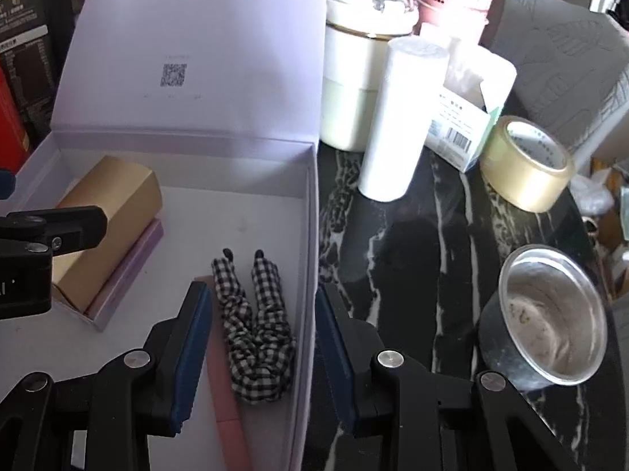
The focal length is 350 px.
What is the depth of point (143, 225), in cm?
23.2
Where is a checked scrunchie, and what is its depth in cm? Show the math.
Location: (259, 334)
Opposite edges: (223, 329), (287, 318)
Span in the image = √((287 − 223)² + (329 − 318)²) = 65 px
True span ≈ 3.6 cm
Distance from the camera = focal length × true span / span in the image = 350 × 3.6 / 65 = 19.4 cm
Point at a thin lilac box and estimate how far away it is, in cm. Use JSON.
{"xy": [128, 271], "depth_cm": 21.9}
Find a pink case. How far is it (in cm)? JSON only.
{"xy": [228, 414], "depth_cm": 15.8}
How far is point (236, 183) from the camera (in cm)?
27.7
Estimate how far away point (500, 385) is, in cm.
6.1
